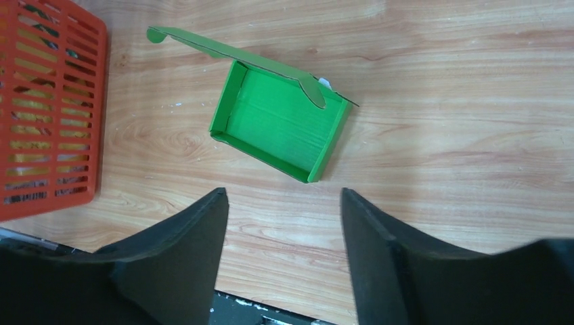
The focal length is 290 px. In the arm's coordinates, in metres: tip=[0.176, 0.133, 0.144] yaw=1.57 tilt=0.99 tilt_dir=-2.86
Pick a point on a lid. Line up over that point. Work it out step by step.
Lid: at (269, 66)
Spot straight below the gripper: (337, 186)
Gap right in the picture ≈ -0.012 m
Gap up in the picture ≈ 0.077 m
Picture right, in the arm's axes = (cos(yaw), sin(yaw)) = (cos(1.57), sin(1.57)) = (0.001, 1.000)
Picture up, in the arm's axes = (-sin(yaw), cos(yaw)) = (-1.000, 0.001)
Move = gap right × picture right + gap up × picture up = -0.012 × (0.001, 1.000) + 0.077 × (-1.000, 0.001) = (-0.077, -0.012) m
Goal = tip + move = (0.176, 0.133) + (-0.077, -0.012) = (0.099, 0.121) m
Distance to move = √((-0.077)² + (-0.012)²) = 0.078 m
Lined up already (within 0.02 m)? 0.078 ≥ 0.02, so no
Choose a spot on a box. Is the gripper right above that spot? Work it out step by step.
Box: at (281, 112)
Spot straight below the gripper: (337, 186)
Gap right in the picture ≈ -0.055 m
Gap up in the picture ≈ 0.075 m
Picture right, in the arm's axes = (cos(yaw), sin(yaw)) = (cos(1.57), sin(1.57)) = (0.001, 1.000)
Picture up, in the arm's axes = (-sin(yaw), cos(yaw)) = (-1.000, 0.001)
Move = gap right × picture right + gap up × picture up = -0.055 × (0.001, 1.000) + 0.075 × (-1.000, 0.001) = (-0.075, -0.055) m
Goal = tip + move = (0.176, 0.133) + (-0.075, -0.055) = (0.101, 0.078) m
Distance to move = √((-0.075)² + (-0.055)²) = 0.093 m
Lined up (within 0.02 m)? 0.093 ≥ 0.02, so no
